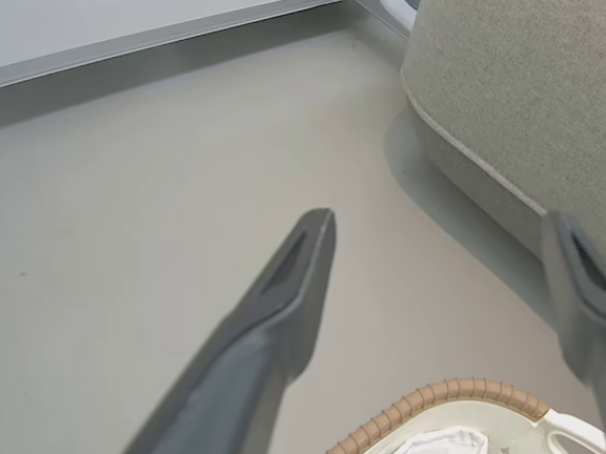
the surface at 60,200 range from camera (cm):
52.5
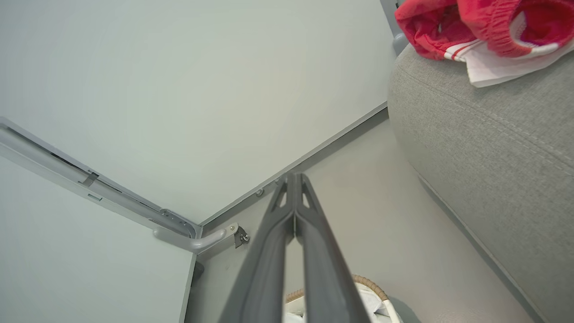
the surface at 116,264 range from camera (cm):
59.2
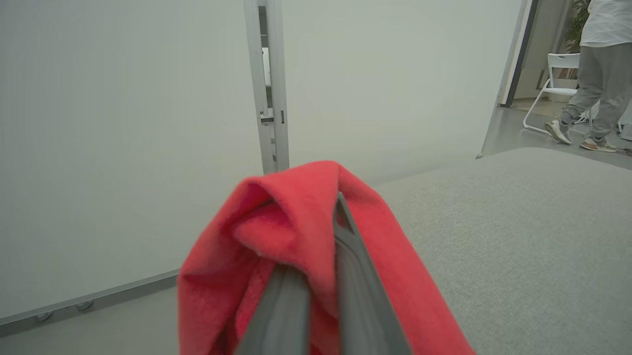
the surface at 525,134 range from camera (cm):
223.2
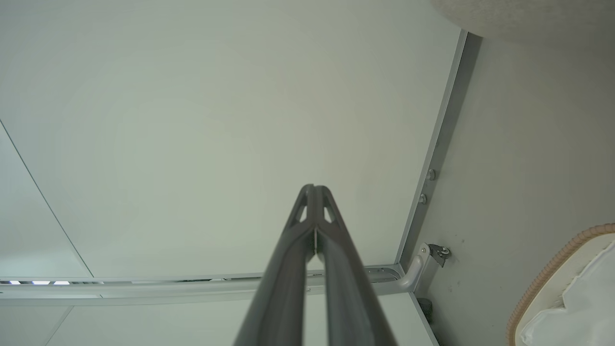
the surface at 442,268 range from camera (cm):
77.1
